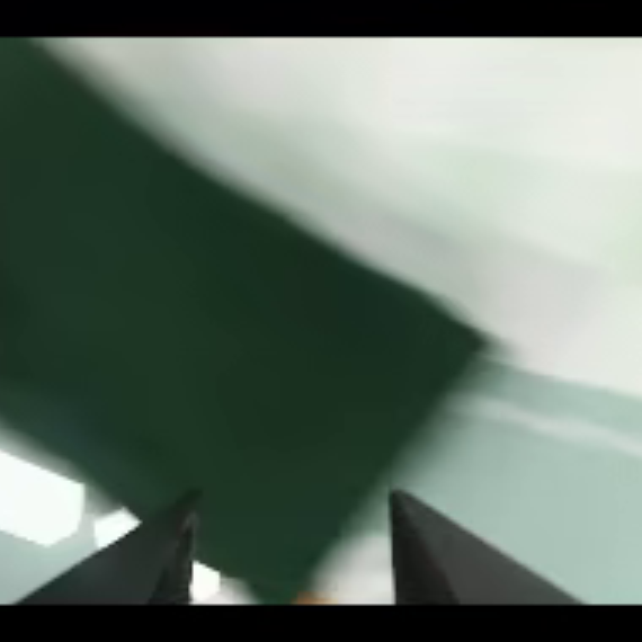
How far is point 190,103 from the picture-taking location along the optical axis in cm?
35.1

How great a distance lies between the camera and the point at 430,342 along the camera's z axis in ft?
1.064

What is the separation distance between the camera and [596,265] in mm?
296

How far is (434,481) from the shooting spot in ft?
1.096

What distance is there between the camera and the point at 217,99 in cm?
34.9

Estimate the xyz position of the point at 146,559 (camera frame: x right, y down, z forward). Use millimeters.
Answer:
(-33, 46, 146)

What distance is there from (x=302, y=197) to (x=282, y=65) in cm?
5.7

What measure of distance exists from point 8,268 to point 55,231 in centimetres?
3.0

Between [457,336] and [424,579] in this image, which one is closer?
[424,579]

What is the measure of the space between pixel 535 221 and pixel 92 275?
0.638 feet

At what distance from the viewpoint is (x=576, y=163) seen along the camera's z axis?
0.294 meters

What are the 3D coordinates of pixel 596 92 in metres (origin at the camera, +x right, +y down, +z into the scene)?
(0.098, -0.081, 0.288)

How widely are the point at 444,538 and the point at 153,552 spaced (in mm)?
60

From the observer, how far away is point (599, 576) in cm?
31.2

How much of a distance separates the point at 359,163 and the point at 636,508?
0.176m

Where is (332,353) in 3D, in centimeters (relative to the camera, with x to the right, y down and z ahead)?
(0.5, 1.4, 33.5)

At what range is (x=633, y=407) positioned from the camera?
298 millimetres

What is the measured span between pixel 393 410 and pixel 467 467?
39mm

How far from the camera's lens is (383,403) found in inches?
13.14

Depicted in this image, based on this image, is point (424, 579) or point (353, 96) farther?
point (353, 96)
